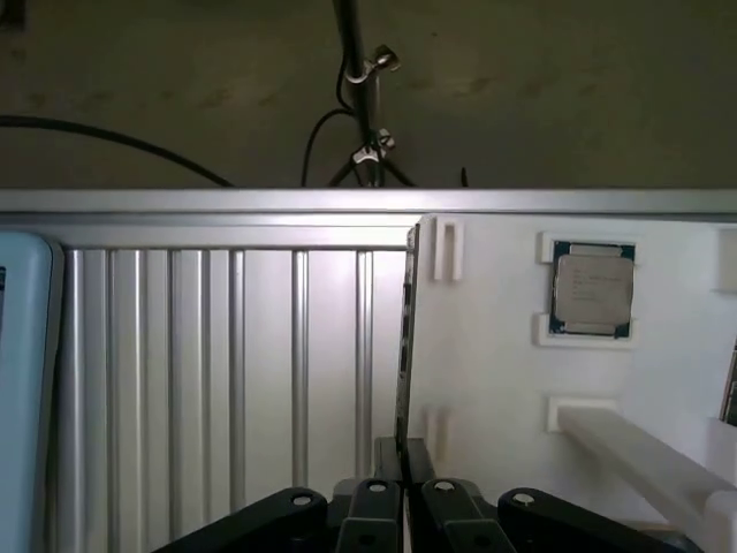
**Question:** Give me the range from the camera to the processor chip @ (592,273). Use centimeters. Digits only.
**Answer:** 25.1

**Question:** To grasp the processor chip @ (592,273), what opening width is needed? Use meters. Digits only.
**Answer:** 0.044

